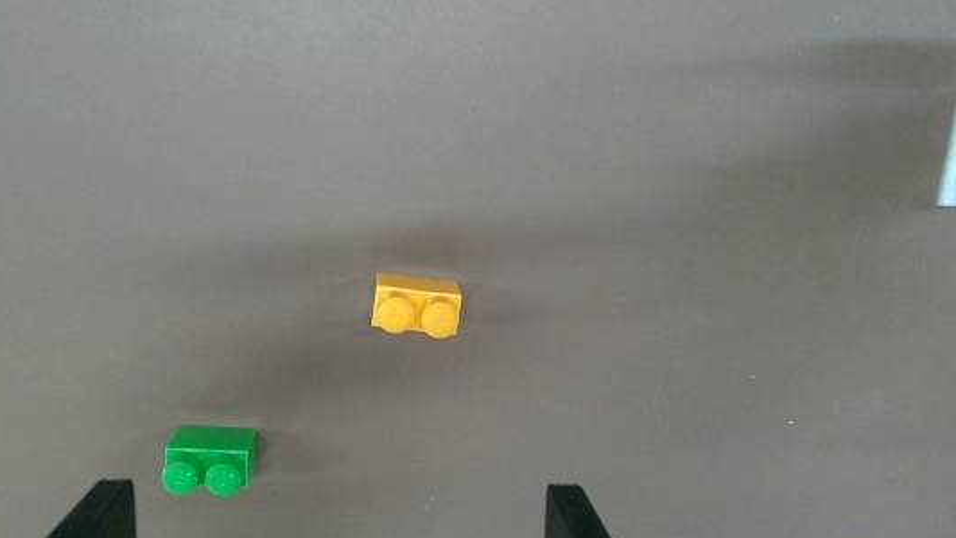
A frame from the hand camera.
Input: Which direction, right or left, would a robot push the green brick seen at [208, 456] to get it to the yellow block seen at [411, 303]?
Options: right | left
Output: right
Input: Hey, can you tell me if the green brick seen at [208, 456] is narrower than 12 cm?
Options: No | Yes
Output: Yes
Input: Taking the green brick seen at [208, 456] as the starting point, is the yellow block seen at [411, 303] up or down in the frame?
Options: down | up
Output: up
